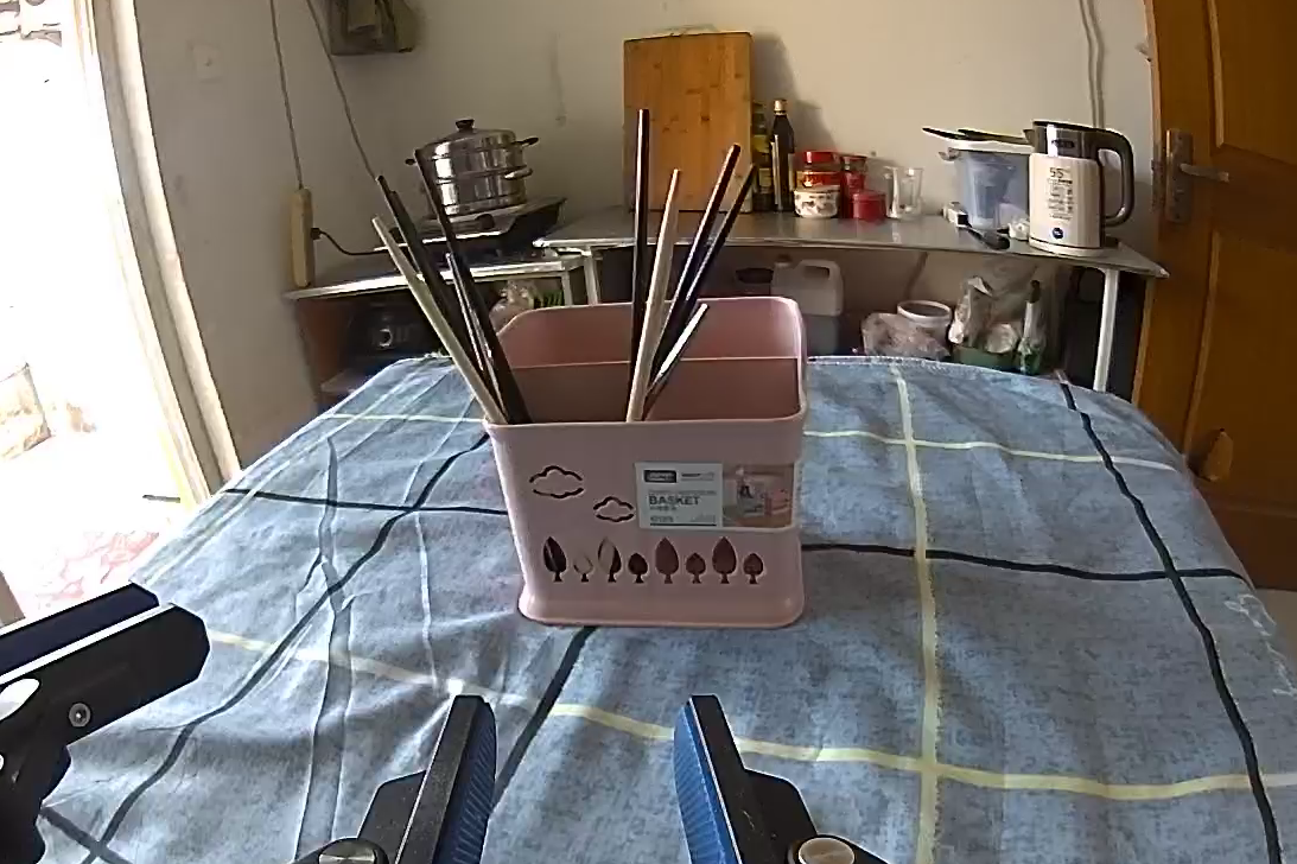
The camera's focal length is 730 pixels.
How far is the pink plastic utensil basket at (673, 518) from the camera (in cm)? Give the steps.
Physical size ≈ 13.8 cm
Opposite edges: (496, 461), (799, 461)
Size in pixels = 799 − 496 = 303 px
Distance = focal length × physical size ÷ size in pixels = 730 × 13.8 ÷ 303 = 33.2 cm
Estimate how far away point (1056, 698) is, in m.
0.270
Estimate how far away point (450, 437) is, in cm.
60.3
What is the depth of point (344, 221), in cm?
167.7
